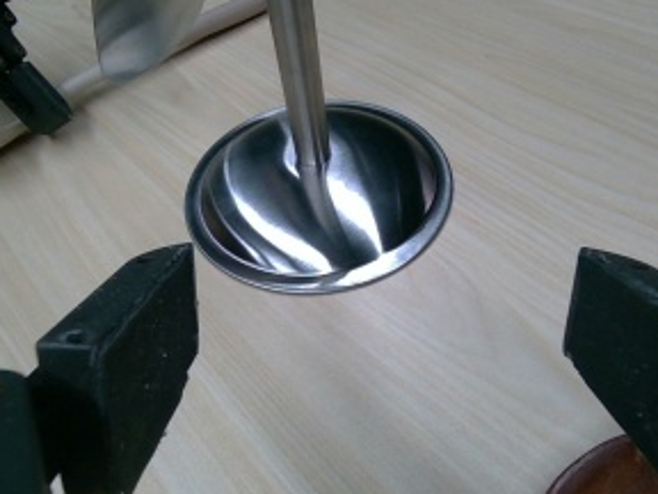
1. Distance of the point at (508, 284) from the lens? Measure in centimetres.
It's roughly 22.8cm from the lens.
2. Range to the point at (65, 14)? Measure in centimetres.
Roughly 43.0cm.
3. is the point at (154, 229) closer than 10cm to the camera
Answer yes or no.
No
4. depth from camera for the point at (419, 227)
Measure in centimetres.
Depth: 24.9cm.
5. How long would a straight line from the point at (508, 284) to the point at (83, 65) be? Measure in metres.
Somewhere around 0.347m.
